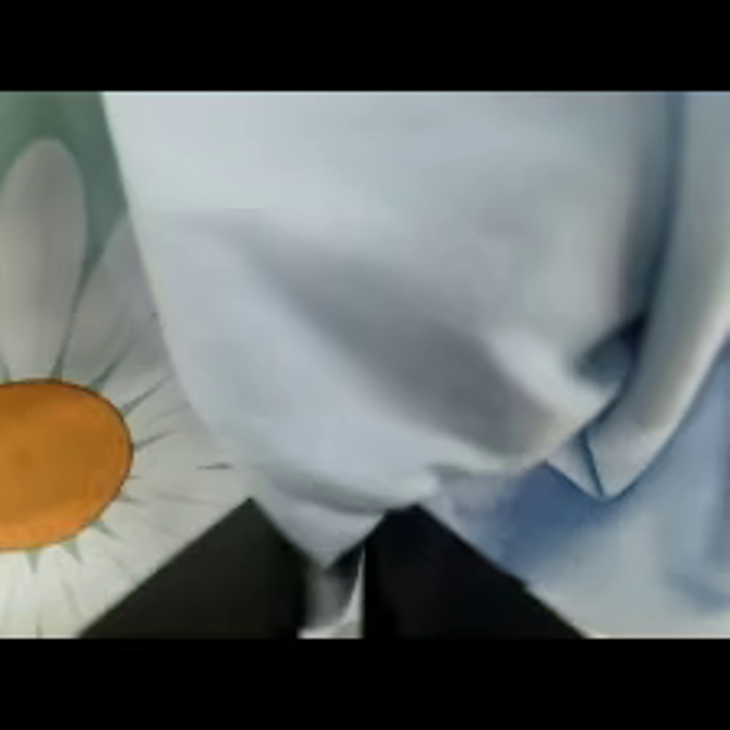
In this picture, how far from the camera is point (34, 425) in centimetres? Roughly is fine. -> 13 centimeters.
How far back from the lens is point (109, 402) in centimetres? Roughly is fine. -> 13 centimeters.
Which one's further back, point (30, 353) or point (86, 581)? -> Point (86, 581).
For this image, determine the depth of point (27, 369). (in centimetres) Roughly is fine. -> 13 centimeters.
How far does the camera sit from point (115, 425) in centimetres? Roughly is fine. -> 14 centimeters.
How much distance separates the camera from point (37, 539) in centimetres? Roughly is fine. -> 14 centimeters.
